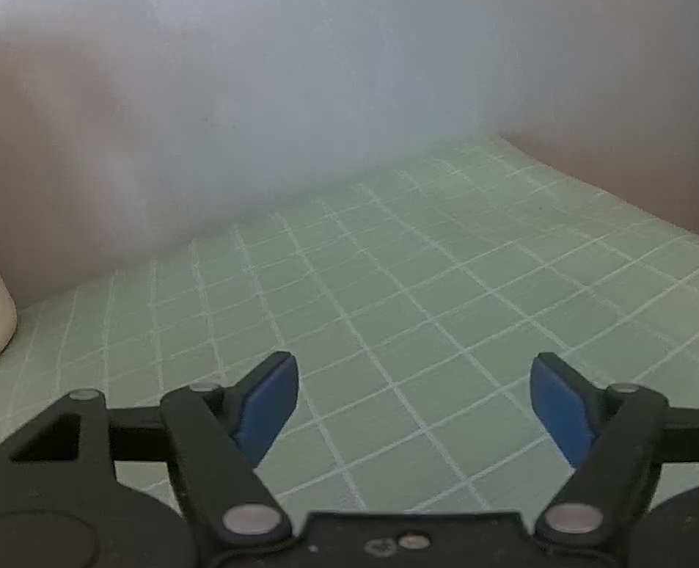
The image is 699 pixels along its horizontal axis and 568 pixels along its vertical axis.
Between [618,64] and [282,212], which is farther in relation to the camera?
[618,64]

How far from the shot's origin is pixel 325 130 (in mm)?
471

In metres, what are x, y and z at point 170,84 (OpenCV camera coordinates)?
(-0.152, -0.161, 0.418)

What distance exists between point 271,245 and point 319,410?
18.9cm

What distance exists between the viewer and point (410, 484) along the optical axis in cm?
19.0

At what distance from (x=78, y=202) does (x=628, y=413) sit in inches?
18.07

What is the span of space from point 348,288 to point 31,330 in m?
0.27

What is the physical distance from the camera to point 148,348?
323mm

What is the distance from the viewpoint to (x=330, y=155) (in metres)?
0.48

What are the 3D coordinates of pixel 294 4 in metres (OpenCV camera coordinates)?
(-0.052, -0.233, 0.419)

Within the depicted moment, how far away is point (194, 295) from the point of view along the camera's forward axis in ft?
1.20

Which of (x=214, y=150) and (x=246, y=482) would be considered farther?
(x=214, y=150)

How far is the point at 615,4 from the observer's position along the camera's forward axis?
1.631 ft

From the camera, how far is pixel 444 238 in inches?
13.53

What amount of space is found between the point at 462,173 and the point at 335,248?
0.439ft

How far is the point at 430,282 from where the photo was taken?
0.30m

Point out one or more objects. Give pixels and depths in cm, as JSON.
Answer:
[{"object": "green checked tablecloth", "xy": [428, 264], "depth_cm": 32.2}]

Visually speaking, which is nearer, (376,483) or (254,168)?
(376,483)
